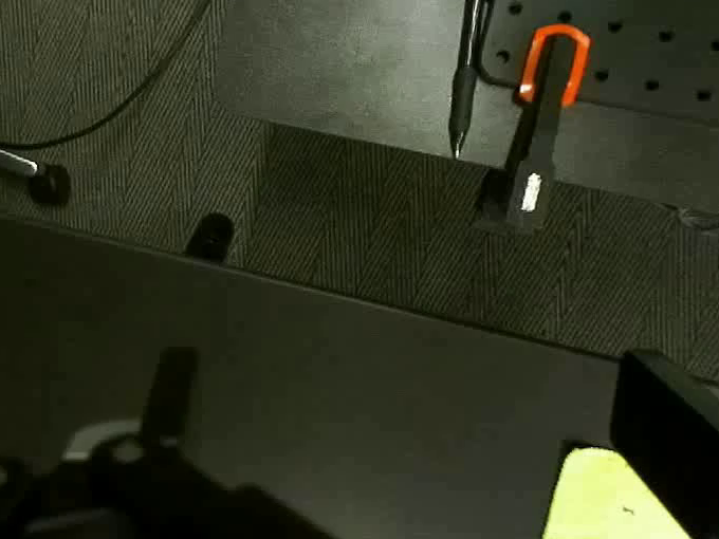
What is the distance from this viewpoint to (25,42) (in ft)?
4.43

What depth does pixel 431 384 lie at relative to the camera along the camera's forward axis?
532 millimetres

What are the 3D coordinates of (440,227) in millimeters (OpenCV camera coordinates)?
(129, -68, 1291)

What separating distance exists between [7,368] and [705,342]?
1.06 metres

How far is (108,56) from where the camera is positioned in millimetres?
1337

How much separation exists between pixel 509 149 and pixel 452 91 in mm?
46

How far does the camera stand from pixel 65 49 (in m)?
1.34

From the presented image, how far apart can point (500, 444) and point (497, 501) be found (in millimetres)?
40

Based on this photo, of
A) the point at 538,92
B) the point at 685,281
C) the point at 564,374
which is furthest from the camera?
the point at 685,281

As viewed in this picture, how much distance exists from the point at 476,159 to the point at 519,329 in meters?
0.88

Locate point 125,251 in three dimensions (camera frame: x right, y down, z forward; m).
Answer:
(-0.168, -0.013, 0.540)

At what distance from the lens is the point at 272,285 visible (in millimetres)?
534

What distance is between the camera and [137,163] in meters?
1.34

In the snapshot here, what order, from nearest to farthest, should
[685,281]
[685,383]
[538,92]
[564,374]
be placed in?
1. [685,383]
2. [538,92]
3. [564,374]
4. [685,281]

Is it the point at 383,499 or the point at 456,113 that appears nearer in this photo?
the point at 456,113

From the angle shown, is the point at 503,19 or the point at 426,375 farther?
the point at 426,375

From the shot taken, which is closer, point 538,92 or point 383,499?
point 538,92

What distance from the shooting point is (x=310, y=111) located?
45.7 centimetres

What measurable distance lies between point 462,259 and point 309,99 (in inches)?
33.93

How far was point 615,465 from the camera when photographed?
1.728 ft

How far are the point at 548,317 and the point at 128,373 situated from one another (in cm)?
87.1

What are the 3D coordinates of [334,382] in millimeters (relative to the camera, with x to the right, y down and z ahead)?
(-18, 78, 538)

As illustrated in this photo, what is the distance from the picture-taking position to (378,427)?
539mm
